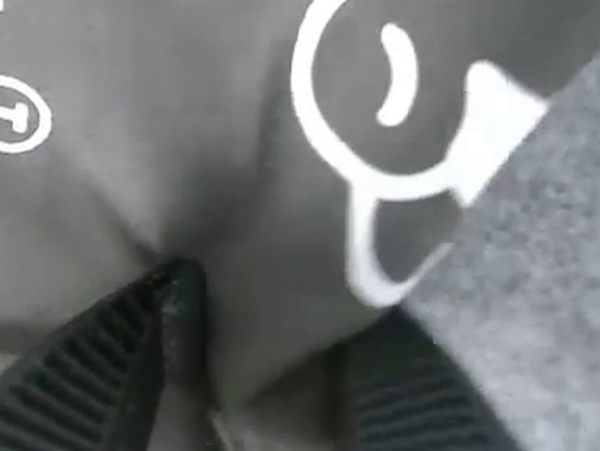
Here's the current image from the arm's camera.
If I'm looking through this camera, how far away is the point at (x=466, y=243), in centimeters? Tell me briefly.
About 11.7 cm.
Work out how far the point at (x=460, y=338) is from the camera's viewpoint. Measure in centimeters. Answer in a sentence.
I'd say 12.3 cm.
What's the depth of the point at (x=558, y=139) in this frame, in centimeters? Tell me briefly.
11.2 cm from the camera.
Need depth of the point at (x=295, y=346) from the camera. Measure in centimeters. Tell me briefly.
Approximately 11.8 cm.
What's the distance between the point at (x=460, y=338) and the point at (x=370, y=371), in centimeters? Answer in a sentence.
It's about 2.6 cm.
